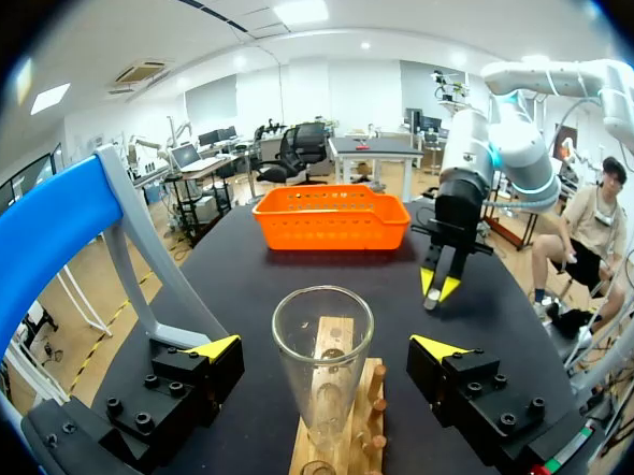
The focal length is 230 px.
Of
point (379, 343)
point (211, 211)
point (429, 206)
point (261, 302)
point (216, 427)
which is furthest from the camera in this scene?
point (211, 211)

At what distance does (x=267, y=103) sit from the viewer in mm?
4582

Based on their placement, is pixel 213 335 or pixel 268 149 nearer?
pixel 213 335

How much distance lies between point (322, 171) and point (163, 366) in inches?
155.22

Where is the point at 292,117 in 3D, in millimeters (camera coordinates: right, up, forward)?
(-559, 2736, 4666)

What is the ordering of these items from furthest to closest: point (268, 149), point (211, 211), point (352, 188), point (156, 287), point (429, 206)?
point (268, 149) > point (211, 211) > point (156, 287) > point (429, 206) > point (352, 188)

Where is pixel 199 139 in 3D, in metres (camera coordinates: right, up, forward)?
(-2.999, 2.567, 4.898)

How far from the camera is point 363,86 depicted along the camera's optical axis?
4136 mm

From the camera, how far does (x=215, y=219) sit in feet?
7.885

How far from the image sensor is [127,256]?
0.651 ft

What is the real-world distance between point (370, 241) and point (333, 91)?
5012 millimetres

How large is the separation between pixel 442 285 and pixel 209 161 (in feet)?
7.221

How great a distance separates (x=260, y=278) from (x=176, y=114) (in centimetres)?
643.3

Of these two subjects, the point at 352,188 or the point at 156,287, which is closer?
the point at 352,188

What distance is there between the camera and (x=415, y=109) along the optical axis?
13.962ft

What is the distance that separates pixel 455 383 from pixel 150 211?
459.7cm

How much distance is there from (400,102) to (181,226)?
16.013 feet

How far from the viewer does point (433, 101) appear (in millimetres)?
4083

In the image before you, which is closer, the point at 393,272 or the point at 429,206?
the point at 393,272

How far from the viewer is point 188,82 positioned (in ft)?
12.562

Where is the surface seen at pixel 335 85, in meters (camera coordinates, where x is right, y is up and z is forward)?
(0.378, 3.343, 4.176)

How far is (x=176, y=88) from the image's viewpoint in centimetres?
392.8

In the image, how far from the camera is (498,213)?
237.3 centimetres
